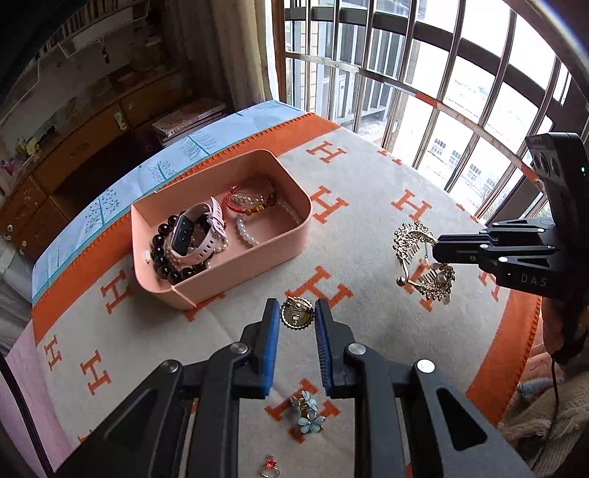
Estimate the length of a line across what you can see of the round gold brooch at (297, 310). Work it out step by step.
Actual size ≈ 1.9 cm
Opposite edges: (294, 330), (300, 297)
Apparent size = √((300 − 294)² + (330 − 297)²) = 34 px
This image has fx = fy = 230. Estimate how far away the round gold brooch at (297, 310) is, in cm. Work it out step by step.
Distance = focal length × actual size / apparent size = 230 × 1.9 / 34 = 12.9 cm
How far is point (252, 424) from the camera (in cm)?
14.5
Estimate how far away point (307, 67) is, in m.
0.597
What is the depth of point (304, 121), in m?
0.365
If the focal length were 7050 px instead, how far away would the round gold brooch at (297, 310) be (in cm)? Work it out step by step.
Distance = focal length × actual size / apparent size = 7050 × 1.9 / 34 = 394.0 cm
